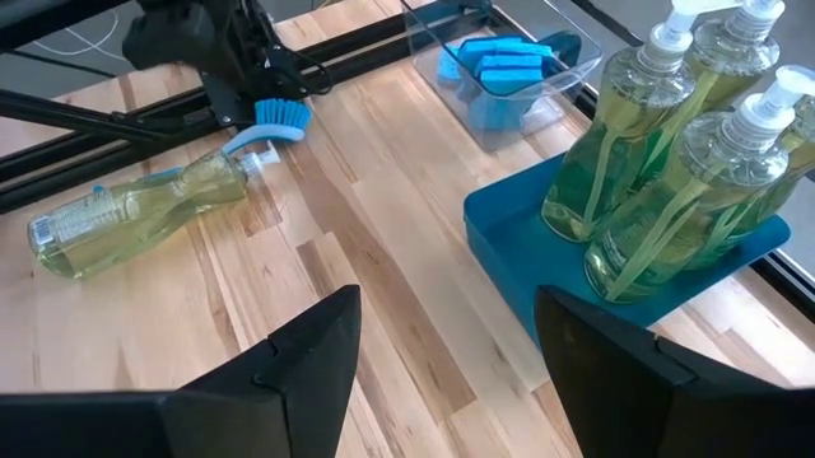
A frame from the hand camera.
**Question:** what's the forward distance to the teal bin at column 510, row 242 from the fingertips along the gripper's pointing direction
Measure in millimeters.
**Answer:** 322

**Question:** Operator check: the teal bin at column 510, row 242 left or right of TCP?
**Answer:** right

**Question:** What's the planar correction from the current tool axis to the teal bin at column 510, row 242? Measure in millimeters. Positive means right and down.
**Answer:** 92, 117

